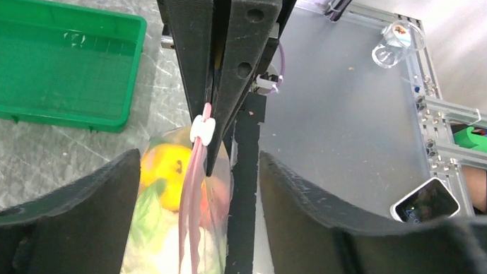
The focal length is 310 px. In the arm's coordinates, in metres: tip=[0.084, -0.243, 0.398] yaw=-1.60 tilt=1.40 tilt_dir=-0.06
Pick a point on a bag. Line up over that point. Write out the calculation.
Bag: pixel (150, 262)
Spot straight below the gripper: (191, 174)
Error right in the picture ≈ -0.016 m
Error up in the picture ≈ -0.034 m
Picture right, in the arm's axes = (cos(yaw), sin(yaw)) = (cos(-1.60), sin(-1.60)) = (-0.029, -1.000)
Picture up, in the arm's axes = (-sin(yaw), cos(yaw)) = (1.000, -0.029)
Move = error right × picture right + error up × picture up = -0.016 × (-0.029, -1.000) + (-0.034) × (1.000, -0.029) = (-0.034, 0.017) m
Goal = tip + move = (0.084, -0.243) + (-0.034, 0.017) = (0.050, -0.226) m
Distance to move = √((-0.034)² + 0.017²) = 0.038 m
Lined up already (within 0.02 m)? 0.038 ≥ 0.02, so no
